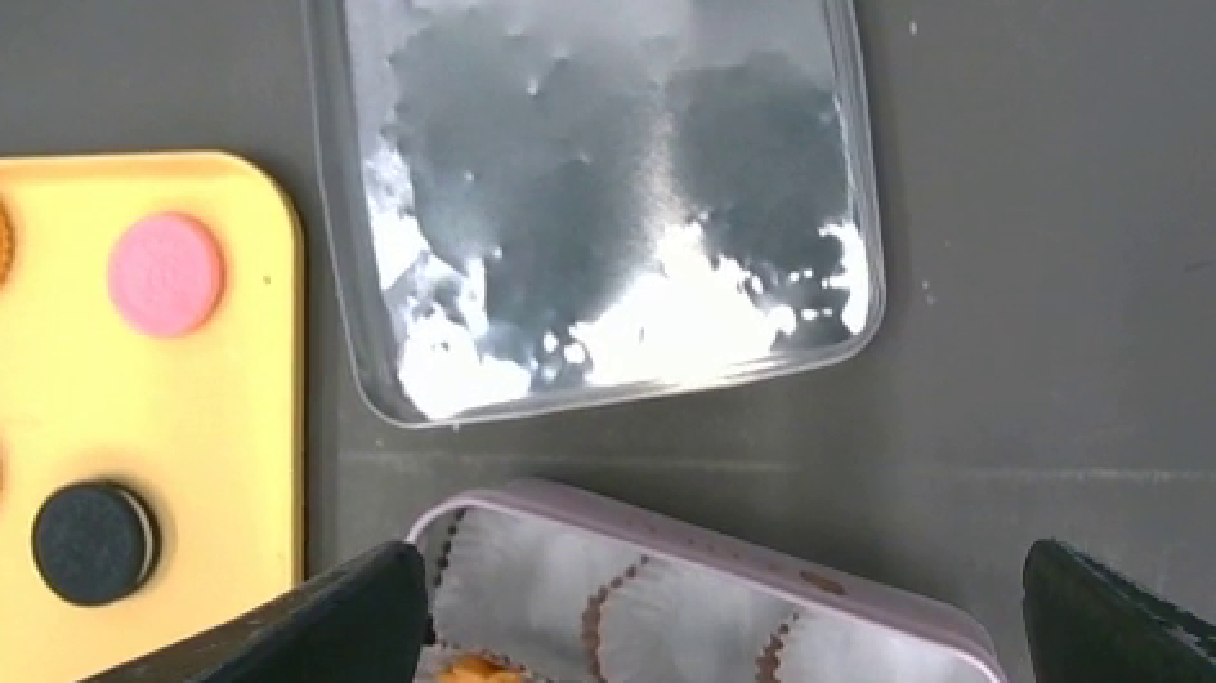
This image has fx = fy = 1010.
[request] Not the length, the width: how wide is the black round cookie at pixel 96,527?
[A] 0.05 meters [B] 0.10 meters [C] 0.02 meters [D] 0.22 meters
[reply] [A] 0.05 meters
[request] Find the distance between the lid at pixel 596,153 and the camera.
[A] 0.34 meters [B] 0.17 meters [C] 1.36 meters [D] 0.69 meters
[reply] [A] 0.34 meters
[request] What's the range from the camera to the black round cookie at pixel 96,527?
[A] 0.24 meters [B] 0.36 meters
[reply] [B] 0.36 meters
